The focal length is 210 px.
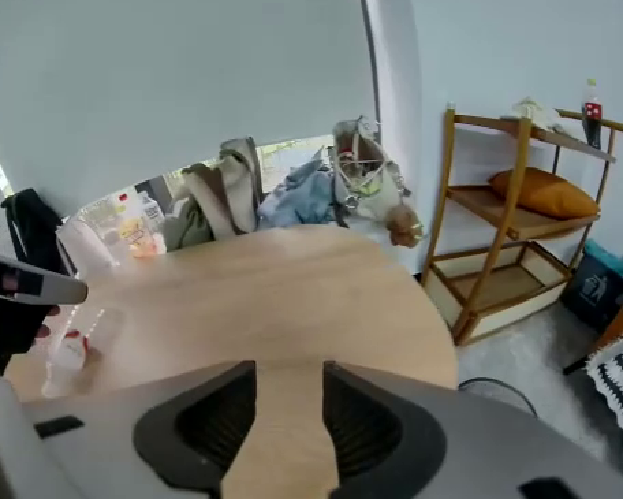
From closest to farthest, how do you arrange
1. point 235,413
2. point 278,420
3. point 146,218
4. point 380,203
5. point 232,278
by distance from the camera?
point 235,413, point 278,420, point 232,278, point 380,203, point 146,218

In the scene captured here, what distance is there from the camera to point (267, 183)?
709mm

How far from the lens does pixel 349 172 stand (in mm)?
610

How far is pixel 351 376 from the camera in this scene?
0.261ft

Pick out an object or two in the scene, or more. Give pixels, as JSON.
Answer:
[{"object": "wooden shelf", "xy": [518, 209]}]

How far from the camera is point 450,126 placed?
0.469 meters

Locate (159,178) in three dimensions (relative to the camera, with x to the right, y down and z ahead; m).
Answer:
(-0.554, -0.275, 0.632)

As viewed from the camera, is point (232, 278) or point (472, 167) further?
point (472, 167)

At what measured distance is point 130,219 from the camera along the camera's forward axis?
0.529 meters

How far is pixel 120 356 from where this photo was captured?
0.220 meters

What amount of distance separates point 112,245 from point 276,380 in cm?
75.7

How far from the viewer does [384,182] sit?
1.555 feet

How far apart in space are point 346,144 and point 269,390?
2.158 feet

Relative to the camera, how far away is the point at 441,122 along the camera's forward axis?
0.494 m

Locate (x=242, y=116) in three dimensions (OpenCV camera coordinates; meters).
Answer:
(-0.208, -0.424, 0.577)

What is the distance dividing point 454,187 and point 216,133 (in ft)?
2.551

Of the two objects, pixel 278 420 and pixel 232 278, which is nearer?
pixel 278 420

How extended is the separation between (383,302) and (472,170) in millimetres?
652
